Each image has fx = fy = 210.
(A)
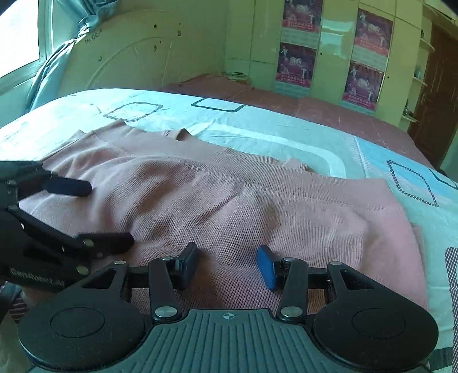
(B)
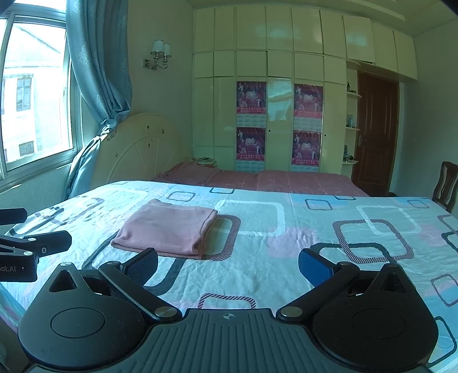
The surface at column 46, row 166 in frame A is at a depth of 22 centimeters.
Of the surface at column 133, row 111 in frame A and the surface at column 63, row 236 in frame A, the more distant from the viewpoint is the surface at column 133, row 111 in frame A.
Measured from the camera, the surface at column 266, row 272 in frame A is 11 centimeters away.
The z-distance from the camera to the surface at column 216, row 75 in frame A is 178 centimeters.
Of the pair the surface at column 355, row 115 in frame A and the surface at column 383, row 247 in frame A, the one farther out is the surface at column 355, row 115 in frame A.
